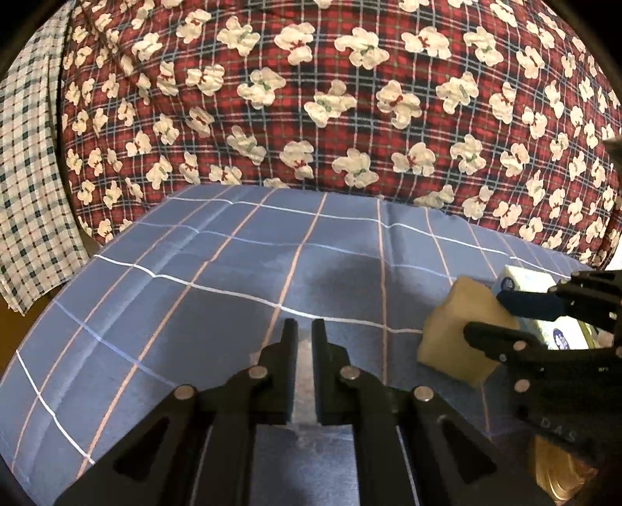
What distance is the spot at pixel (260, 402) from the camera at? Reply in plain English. The photo places the spot at pixel (260, 402) at a depth of 6.7 centimetres.
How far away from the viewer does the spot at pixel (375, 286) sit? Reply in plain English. The depth at the spot at pixel (375, 286) is 21.7 centimetres.
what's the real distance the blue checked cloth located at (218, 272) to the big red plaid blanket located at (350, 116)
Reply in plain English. Straight-line distance, the blue checked cloth located at (218, 272) to the big red plaid blanket located at (350, 116): 28.5 centimetres.
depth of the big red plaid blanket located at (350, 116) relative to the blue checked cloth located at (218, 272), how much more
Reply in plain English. The big red plaid blanket located at (350, 116) is farther from the camera than the blue checked cloth located at (218, 272) by 7.5 centimetres.
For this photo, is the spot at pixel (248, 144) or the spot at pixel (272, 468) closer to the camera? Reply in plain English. Comparing the spot at pixel (248, 144) with the spot at pixel (272, 468), the nearer to the camera is the spot at pixel (272, 468).
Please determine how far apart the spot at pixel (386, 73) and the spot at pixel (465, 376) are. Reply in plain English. The segment joining the spot at pixel (386, 73) and the spot at pixel (465, 376) has a length of 36.9 centimetres.
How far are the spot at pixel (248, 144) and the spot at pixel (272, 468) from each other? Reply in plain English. The segment joining the spot at pixel (248, 144) and the spot at pixel (272, 468) has a length of 42.5 centimetres.
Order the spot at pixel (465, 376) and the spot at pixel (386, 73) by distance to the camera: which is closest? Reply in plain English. Weighing the spot at pixel (465, 376) against the spot at pixel (386, 73) for camera distance, the nearer is the spot at pixel (465, 376).
